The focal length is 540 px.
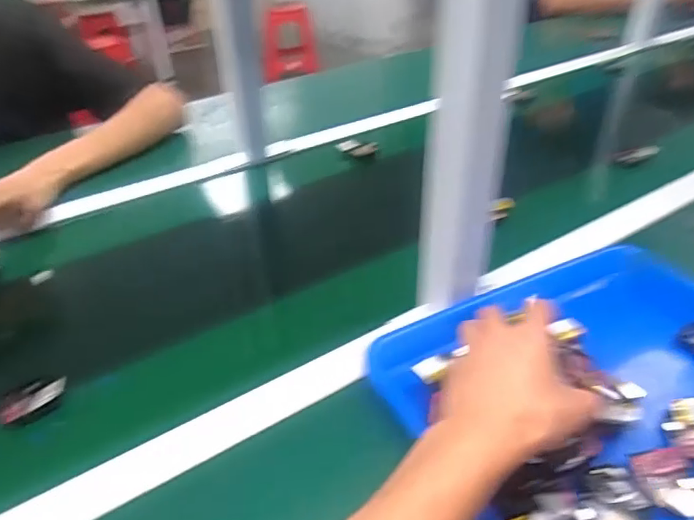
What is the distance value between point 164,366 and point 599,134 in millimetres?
1262

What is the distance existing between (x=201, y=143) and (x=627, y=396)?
0.796 m

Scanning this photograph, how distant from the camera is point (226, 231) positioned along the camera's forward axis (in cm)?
88.1

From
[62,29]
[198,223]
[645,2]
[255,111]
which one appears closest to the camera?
[255,111]

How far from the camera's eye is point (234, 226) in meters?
0.880

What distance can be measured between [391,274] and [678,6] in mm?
1452

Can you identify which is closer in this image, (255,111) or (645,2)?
(255,111)

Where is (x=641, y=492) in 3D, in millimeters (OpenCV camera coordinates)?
(200, 158, 367)

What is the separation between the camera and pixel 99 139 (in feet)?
2.524

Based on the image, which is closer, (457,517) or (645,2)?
(457,517)

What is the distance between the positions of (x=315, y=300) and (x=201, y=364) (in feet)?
0.459

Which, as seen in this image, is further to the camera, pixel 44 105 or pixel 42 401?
pixel 44 105

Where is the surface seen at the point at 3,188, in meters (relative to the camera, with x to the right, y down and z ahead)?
(-0.417, -0.086, 0.655)

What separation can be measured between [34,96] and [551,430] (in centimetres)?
102.6

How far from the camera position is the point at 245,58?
0.724 m

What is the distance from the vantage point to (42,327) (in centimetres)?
103.4

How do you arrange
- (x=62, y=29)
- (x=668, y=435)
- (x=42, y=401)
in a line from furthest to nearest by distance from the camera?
1. (x=62, y=29)
2. (x=42, y=401)
3. (x=668, y=435)

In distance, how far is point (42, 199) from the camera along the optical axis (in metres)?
0.697

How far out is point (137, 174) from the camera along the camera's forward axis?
88.5 centimetres

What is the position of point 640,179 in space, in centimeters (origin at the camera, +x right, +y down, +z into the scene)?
(48.6, -13.4, 89.5)

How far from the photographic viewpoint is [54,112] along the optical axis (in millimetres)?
1010

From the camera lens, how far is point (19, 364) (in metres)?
1.038

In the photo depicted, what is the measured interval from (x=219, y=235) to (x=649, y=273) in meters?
0.617
